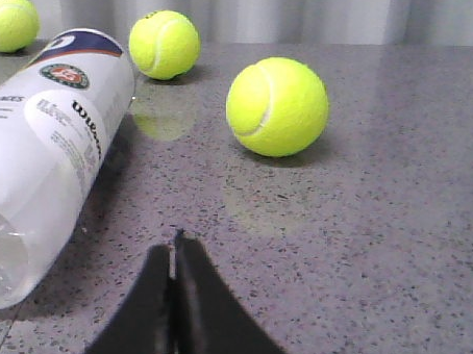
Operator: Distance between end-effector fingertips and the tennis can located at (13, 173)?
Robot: Around 11.0 cm
